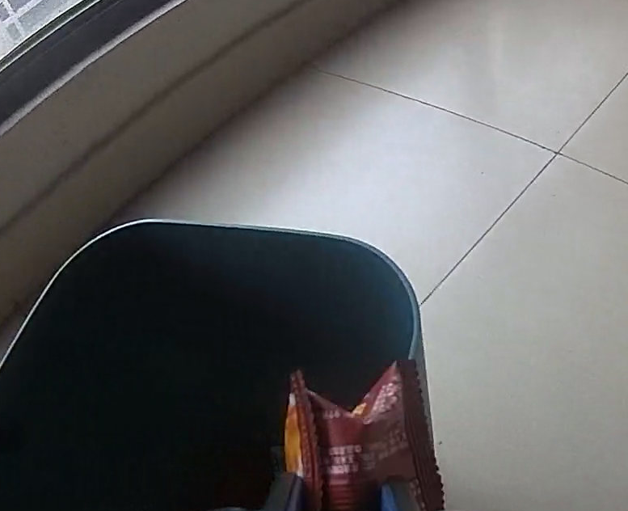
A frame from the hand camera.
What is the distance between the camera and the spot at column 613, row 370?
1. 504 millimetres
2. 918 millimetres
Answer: 1
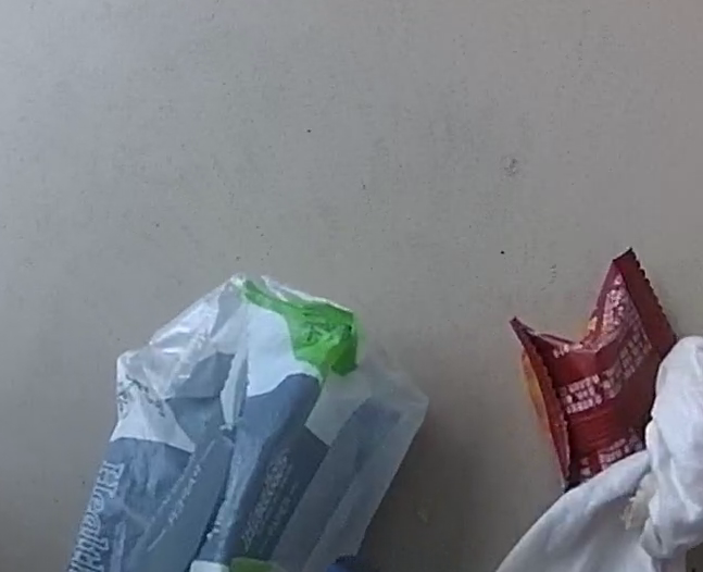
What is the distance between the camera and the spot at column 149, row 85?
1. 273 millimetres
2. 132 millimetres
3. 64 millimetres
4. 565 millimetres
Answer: 1
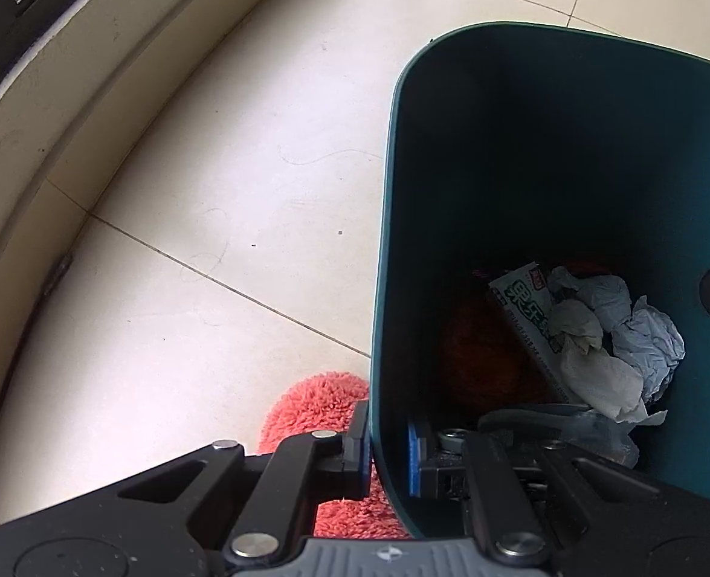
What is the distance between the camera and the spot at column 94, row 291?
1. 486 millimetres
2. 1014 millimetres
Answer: 1
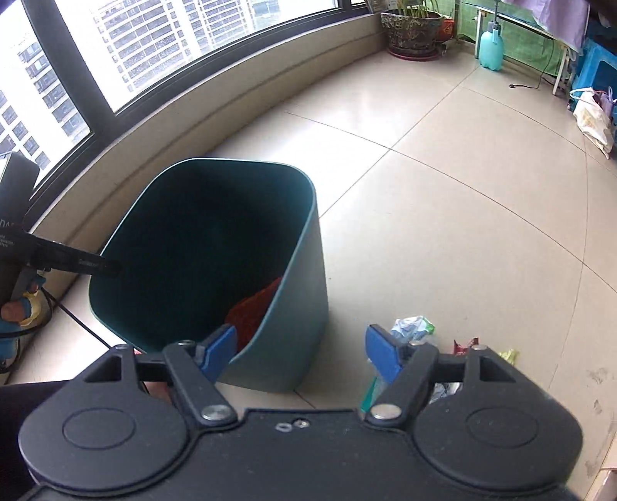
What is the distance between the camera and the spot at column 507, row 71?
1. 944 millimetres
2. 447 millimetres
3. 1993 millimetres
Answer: 1
